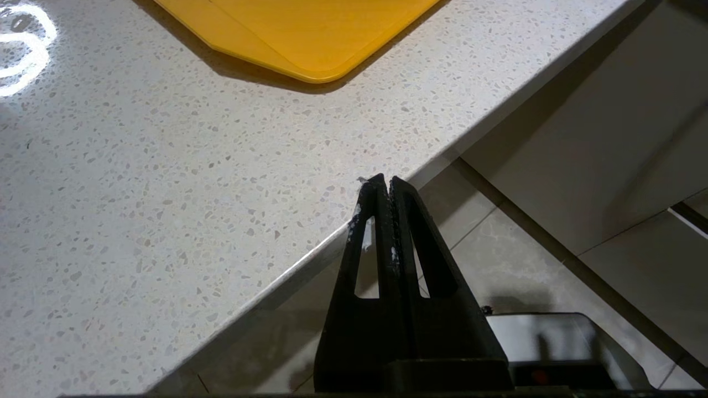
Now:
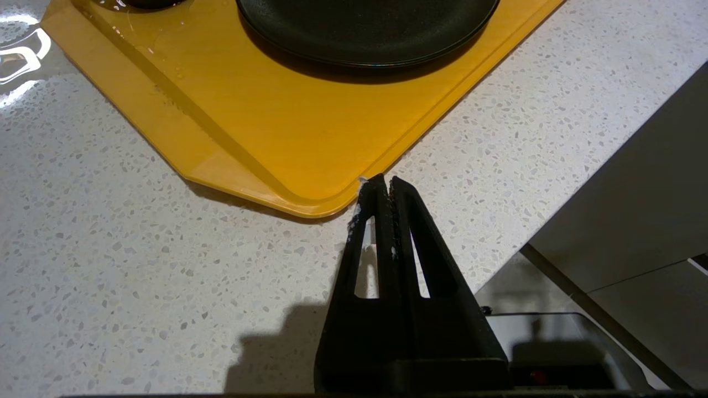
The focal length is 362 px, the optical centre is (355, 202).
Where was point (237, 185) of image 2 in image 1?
[254, 53]
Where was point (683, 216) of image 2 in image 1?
[662, 164]
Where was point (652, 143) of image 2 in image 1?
[632, 94]
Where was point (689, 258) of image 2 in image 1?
[669, 208]
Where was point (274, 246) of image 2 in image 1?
[285, 110]
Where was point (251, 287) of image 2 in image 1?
[266, 137]
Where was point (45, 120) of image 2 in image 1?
[88, 22]
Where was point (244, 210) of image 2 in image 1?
[260, 85]
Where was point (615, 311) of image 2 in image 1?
[604, 271]
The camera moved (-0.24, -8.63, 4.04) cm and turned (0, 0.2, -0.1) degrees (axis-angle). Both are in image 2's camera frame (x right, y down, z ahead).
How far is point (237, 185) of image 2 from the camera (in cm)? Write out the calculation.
Same point in image 1: (254, 53)
Lens distortion: small
Without the rotation = (254, 53) rotated by (0, -0.2, 0.1) degrees = (253, 53)
Parallax in y = 53 - 185 = -132 px
Pixels from centre = 53 - 202 = -149 px
Depth = (focal length · move down - pixels from centre · move ahead) / parallax = (362 · (-8.63) - (-149) · 4.04) / (-132) = (-3124.06 - (-601.96)) / (-132) = -2522.1 / (-132) = 19.1 cm
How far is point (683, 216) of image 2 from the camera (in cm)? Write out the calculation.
Same point in image 1: (662, 164)
Lens distortion: small
Without the rotation = (662, 164) rotated by (0, -0.2, 0.1) degrees = (660, 165)
Parallax in y = 165 - 216 = -51 px
Pixels from centre = 165 - 202 = -37 px
Depth = (focal length · move down - pixels from centre · move ahead) / parallax = (362 · (-8.63) - (-37) · 4.04) / (-51) = (-3124.06 - (-149.48)) / (-51) = -2974.58 / (-51) = 58.3 cm
